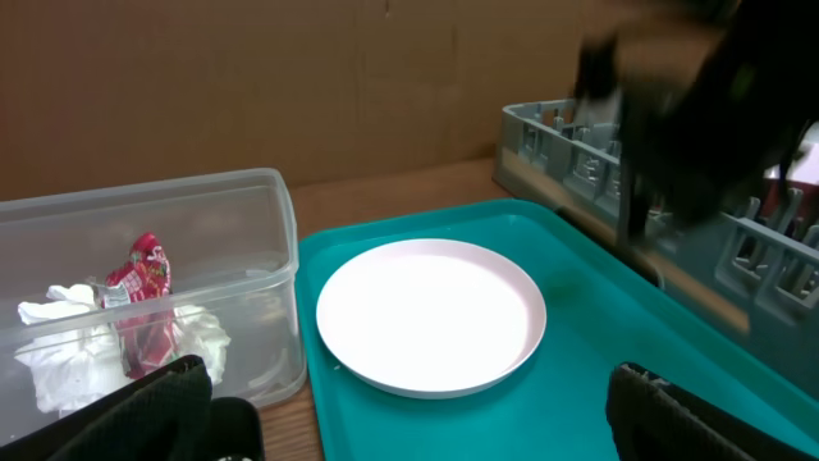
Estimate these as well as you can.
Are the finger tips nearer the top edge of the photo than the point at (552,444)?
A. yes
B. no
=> A
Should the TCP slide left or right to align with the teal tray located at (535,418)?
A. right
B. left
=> A
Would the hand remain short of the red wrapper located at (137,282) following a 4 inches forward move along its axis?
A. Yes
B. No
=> A
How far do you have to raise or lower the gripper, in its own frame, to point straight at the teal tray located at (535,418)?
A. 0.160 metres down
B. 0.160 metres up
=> A
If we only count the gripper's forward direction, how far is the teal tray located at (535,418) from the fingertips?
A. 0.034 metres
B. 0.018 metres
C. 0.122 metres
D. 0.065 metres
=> C
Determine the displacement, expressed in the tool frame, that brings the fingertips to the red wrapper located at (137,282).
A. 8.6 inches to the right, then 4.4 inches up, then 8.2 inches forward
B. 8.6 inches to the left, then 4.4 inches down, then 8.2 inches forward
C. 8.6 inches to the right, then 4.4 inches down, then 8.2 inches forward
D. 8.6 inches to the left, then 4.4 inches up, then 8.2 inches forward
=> B
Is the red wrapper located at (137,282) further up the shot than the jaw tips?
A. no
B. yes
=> B
